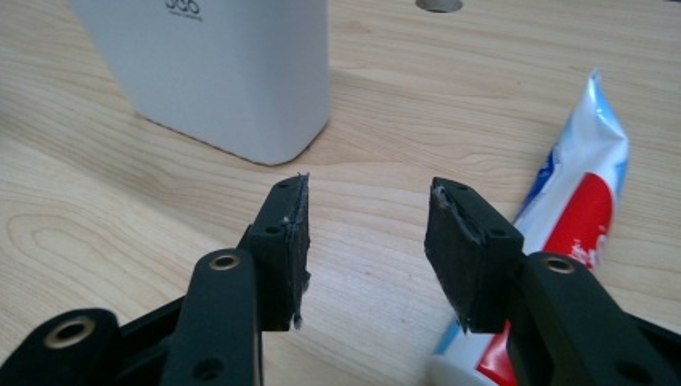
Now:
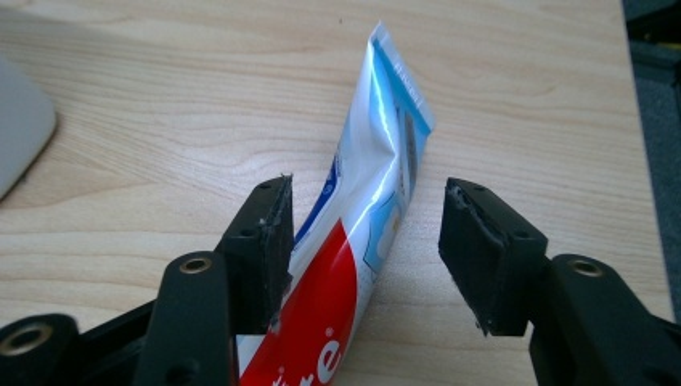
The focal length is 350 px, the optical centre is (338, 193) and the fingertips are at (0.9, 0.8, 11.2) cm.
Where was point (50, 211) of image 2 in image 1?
[329, 168]
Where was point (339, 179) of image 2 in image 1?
[558, 166]
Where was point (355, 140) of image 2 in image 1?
[578, 136]
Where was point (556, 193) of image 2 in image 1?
out of view
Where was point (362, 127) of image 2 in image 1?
[586, 125]
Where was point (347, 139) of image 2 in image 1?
[569, 136]
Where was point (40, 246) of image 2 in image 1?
[325, 187]
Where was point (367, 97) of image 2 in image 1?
[592, 105]
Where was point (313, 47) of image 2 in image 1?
[501, 96]
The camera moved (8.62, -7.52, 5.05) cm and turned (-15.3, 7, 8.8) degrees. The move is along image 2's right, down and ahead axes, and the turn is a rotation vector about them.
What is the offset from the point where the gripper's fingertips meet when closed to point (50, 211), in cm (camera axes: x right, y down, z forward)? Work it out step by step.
In image 1: (329, 168)
Lens distortion: small
Without the rotation = (329, 168) rotated by (15.3, -7, -8.8) degrees = (272, 75)
Shift in x = 272 - 50 = 222 px
Pixels from centre = 272 - 338 = -66 px
Depth = (focal length * move right - pixels from centre * move ahead) / shift = (350 * 8.62 - (-66) * 5.05) / 222 = (3017 - (-333.3)) / 222 = 3350.3 / 222 = 15.1 cm
Right of the camera ~ -12.6 cm
Down from the camera ~ 0.8 cm
Offset = (right, down, depth) - fingertips = (-12.6, 0.8, 15.1) - (0.9, 0.8, 11.2) = (-13.5, 0.0, 3.9) cm
If I closed now, would that point be between the fingertips? no
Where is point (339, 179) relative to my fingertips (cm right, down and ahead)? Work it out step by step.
In image 1: (558, 166)
Lens distortion: small
Without the rotation = (558, 166) rotated by (15.3, -7, -8.8) degrees = (501, 42)
Shift in x = 501 - 339 = 162 px
Pixels from centre = 501 - 338 = 163 px
Depth = (focal length * move right - pixels from centre * move ahead) / shift = (350 * 8.62 - 163 * 5.05) / 162 = (3017 - 823.15) / 162 = 2193.85 / 162 = 13.5 cm
Right of the camera = (x - centre x) * depth / focal length = (339 - 338) * 13.5 / 350 = 0.0 cm
Down from the camera = (y - centre y) * depth / focal length = (179 - 193) * 13.5 / 350 = -0.5 cm
Offset = (right, down, depth) - fingertips = (0.0, -0.5, 13.5) - (0.9, 0.8, 11.2) = (-0.9, -1.3, 2.3) cm
If I closed now, would that point be between the fingertips? no
